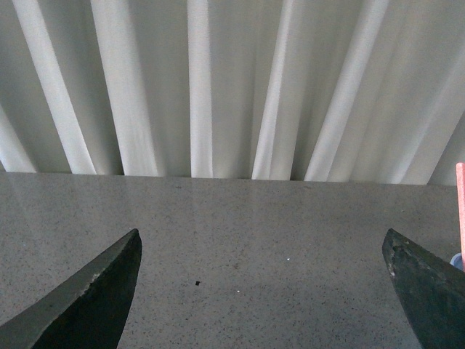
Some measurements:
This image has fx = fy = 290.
Input: wrist view, how much up or down to line the jaws with the blue cup @ (457, 259) in millimetres? Answer in a sentence.
Output: Nudge it 184 millimeters down.
Input: left or right of the gripper, the blue cup @ (457, 259)? Answer in a sentence.
Output: Pretty sure it's right.
